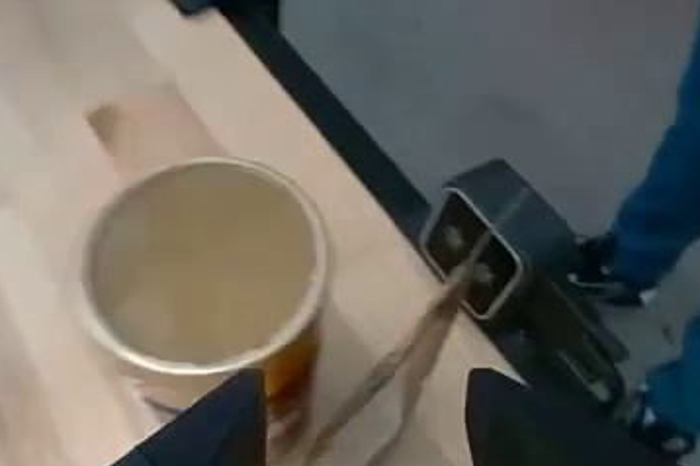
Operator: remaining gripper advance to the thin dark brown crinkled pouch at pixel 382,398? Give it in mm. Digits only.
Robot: 117
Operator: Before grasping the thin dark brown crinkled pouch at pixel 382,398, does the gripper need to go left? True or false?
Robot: False
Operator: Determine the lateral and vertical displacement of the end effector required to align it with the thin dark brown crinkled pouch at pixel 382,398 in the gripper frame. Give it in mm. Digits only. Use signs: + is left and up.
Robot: (-18, -64)
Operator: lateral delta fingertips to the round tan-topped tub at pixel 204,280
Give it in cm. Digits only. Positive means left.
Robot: +3.3
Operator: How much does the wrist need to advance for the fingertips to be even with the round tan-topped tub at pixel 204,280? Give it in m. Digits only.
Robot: 0.038
